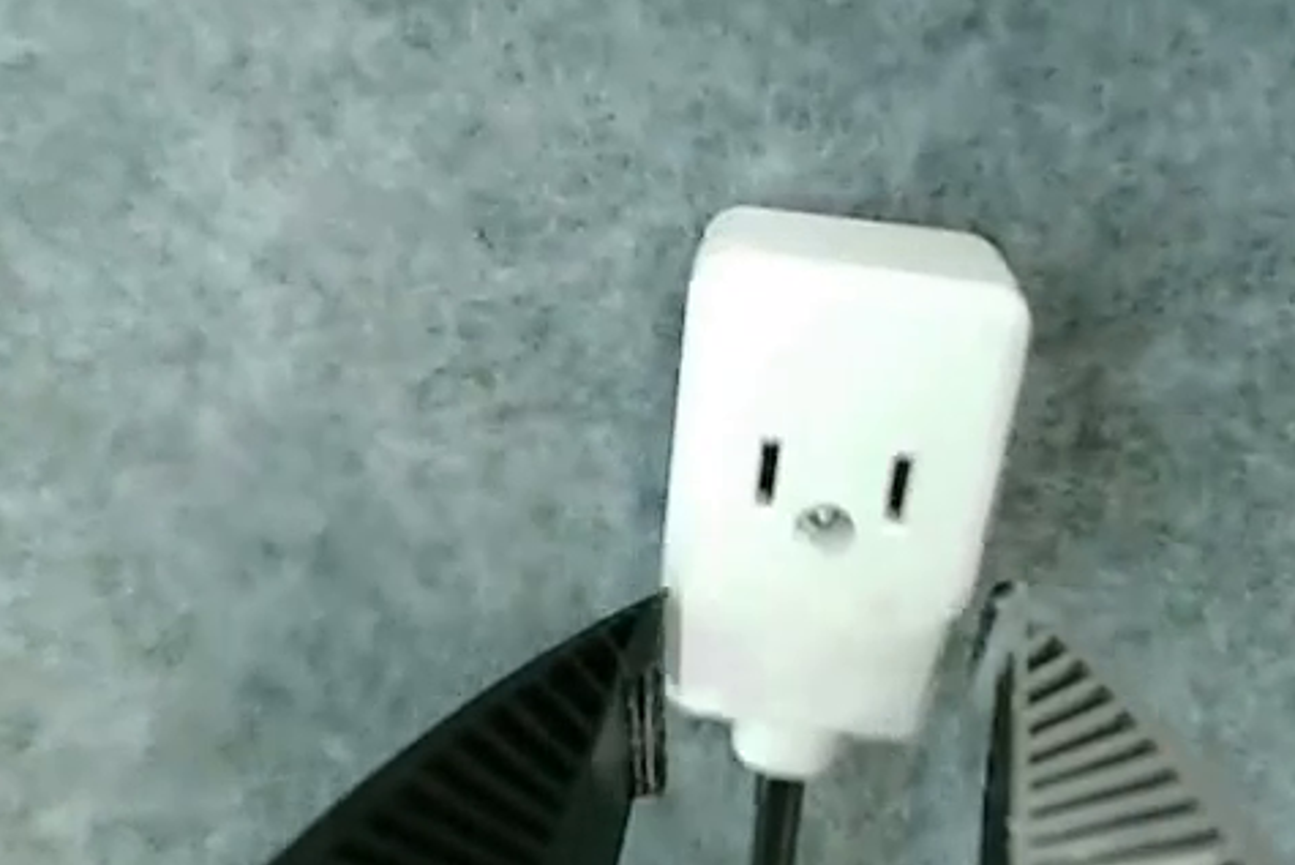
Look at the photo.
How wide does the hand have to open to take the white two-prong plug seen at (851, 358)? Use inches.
around 1in
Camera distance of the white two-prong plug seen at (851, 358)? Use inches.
around 4in
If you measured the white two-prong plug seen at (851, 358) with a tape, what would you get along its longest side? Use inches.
around 2in
